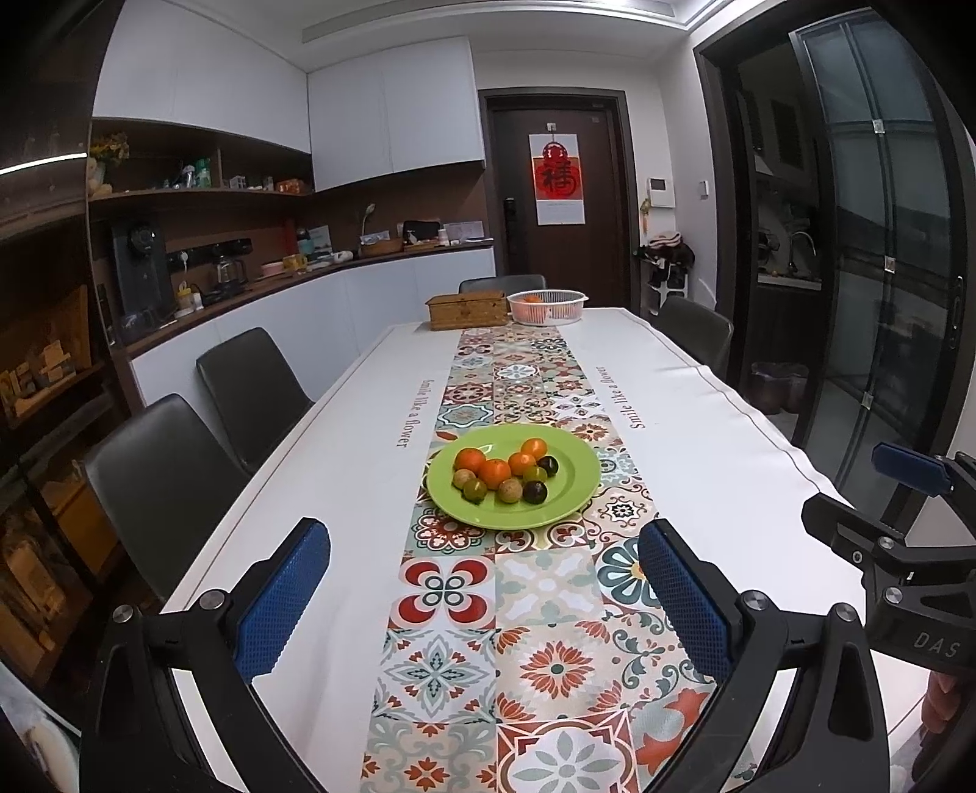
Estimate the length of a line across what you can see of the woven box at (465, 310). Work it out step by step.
Real span ≈ 25.4 cm
Edge pixels: (430, 313), (507, 307)
Span in the image = √((507 - 430)² + (313 - 307)²) = 77 px
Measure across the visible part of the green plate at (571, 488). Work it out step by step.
Real span ≈ 21.8 cm
Edge pixels: (427, 476), (599, 476)
Span in the image = 599 - 427 = 172 px
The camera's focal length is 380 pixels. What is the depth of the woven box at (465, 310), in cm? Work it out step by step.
Distance from the camera = focal length · real span / span in the image = 380 · 25.4 / 77 = 125.4 cm
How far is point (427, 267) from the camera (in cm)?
204.2
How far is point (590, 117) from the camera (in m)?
1.93
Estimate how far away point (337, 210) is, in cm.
209.0
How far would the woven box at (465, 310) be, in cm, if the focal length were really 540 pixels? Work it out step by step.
Distance from the camera = focal length · real span / span in the image = 540 · 25.4 / 77 = 178.1 cm
